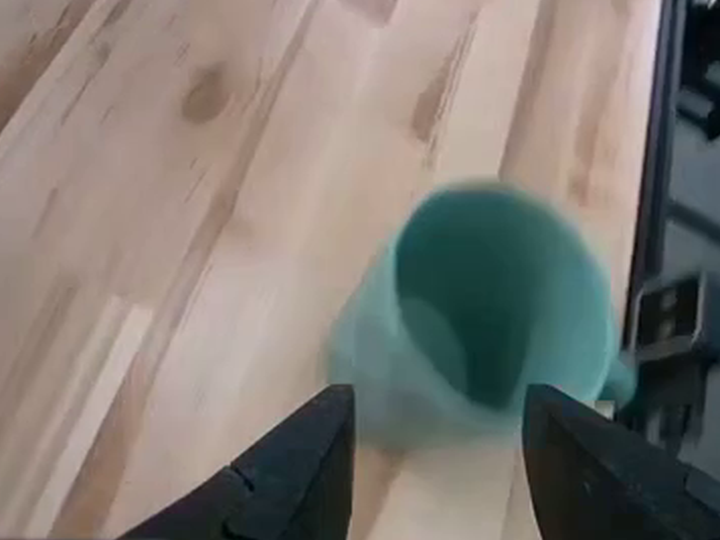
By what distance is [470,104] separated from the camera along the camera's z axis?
382 mm

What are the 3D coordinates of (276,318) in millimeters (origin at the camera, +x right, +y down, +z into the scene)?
(-37, 22, 292)

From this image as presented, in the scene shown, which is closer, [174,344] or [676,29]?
[174,344]

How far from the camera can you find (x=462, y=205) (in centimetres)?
23.7

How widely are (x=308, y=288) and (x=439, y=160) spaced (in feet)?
0.36

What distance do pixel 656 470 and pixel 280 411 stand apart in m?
0.22

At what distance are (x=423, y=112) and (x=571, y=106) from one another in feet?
0.36

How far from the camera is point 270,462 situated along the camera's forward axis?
0.247ft

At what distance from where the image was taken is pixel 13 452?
23.8 cm

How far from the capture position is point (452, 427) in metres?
0.22

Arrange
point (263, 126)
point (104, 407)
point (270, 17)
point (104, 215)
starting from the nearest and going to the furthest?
point (104, 407)
point (104, 215)
point (263, 126)
point (270, 17)

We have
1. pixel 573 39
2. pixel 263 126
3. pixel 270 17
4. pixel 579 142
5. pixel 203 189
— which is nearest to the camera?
pixel 203 189

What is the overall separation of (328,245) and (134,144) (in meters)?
0.10

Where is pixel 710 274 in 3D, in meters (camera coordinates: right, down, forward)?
(0.177, 0.002, 0.321)

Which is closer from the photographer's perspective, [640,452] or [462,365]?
[640,452]

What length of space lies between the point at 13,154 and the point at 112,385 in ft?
0.35

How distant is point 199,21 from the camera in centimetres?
33.8

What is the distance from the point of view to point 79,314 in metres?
0.26

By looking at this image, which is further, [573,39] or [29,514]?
[573,39]

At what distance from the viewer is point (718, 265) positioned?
169.9 cm

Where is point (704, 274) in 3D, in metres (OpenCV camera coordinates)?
(0.173, 0.002, 0.320)

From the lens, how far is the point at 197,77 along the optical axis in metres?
0.33

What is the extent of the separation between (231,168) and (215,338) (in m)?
0.08
